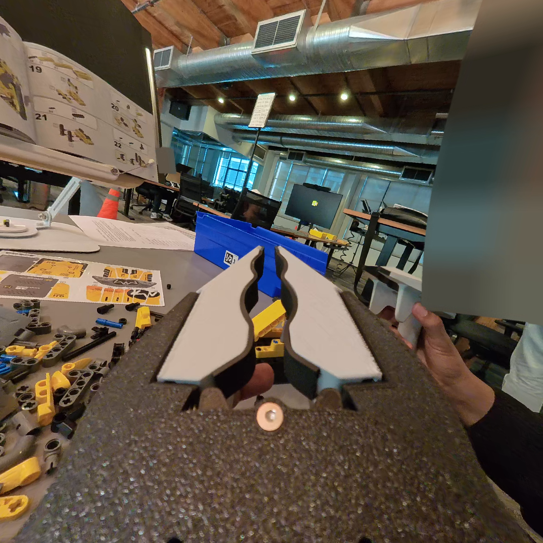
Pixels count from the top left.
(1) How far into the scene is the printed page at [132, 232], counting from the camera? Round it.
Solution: about 57 centimetres
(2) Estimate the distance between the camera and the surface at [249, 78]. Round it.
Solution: about 339 centimetres
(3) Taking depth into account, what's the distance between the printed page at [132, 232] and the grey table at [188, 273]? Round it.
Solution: about 25 centimetres
